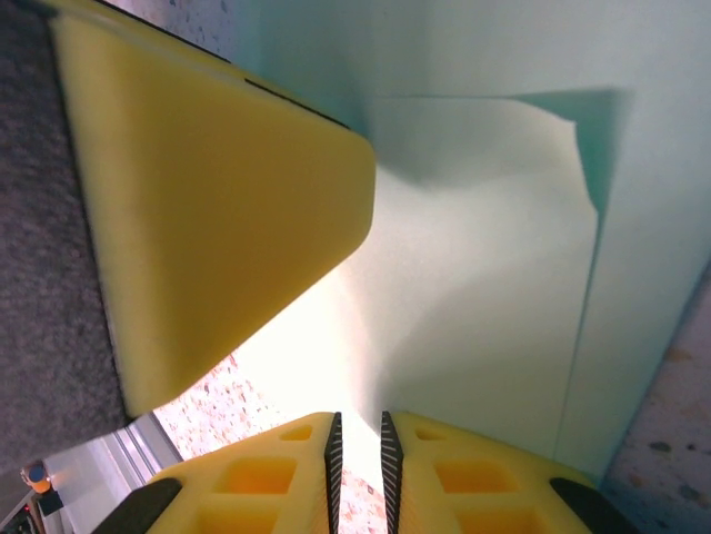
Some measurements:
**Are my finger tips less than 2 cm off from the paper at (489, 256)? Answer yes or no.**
no

